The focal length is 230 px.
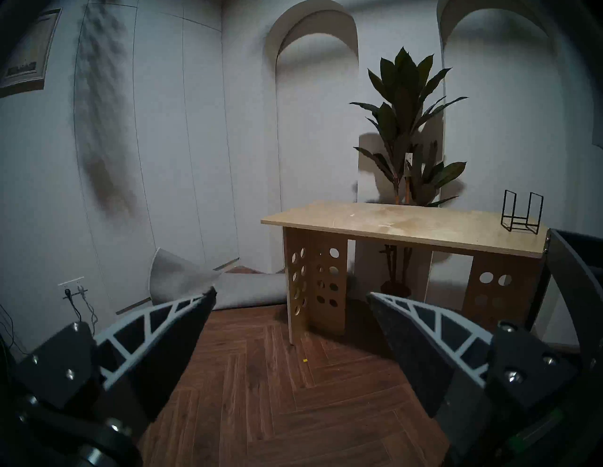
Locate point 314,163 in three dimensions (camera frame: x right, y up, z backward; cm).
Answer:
(14.1, 56.1, -183.9)

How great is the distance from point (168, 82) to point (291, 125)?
0.987 meters

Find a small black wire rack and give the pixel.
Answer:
(523, 212)

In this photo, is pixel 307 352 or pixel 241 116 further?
pixel 241 116

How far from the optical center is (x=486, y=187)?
123.6 cm

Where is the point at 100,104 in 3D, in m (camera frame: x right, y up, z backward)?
(-1.189, 0.771, -1.132)

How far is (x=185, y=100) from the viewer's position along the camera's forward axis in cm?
162.0

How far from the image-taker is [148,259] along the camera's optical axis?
1555mm

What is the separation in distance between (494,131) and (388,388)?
150.9 cm

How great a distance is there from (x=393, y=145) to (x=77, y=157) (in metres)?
1.784

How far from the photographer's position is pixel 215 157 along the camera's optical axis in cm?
194.3

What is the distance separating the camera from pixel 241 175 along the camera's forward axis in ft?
6.742

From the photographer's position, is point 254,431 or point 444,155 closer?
point 254,431

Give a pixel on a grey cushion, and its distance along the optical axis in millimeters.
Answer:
[196, 280], 1667 millimeters

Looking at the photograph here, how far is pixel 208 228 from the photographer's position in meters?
1.974

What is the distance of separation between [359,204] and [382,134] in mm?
395

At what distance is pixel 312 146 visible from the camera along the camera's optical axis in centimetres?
181.4

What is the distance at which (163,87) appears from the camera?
145.2cm

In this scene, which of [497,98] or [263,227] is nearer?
[497,98]
